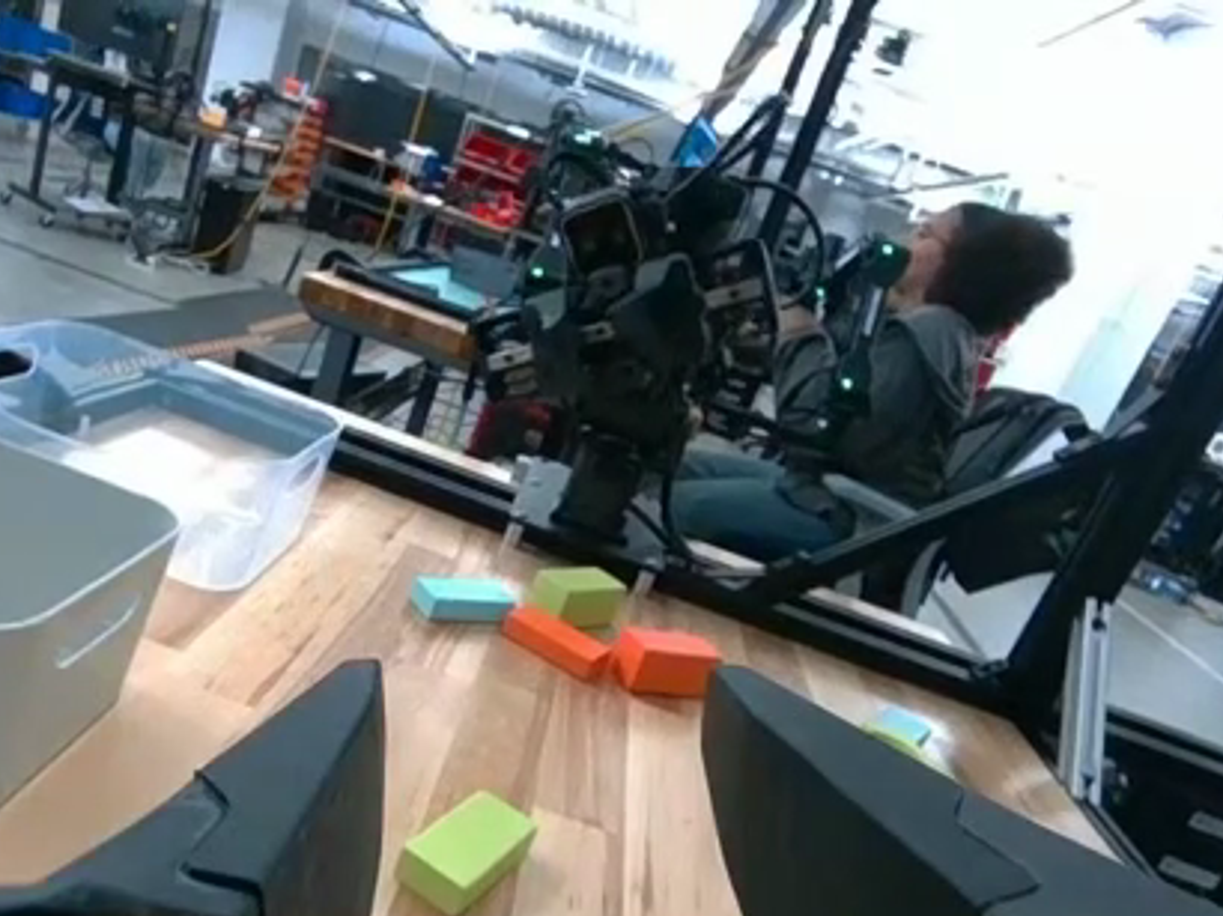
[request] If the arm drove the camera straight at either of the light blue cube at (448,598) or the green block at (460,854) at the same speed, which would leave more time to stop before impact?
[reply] the light blue cube
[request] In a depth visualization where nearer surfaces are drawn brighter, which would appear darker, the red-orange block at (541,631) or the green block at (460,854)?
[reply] the red-orange block
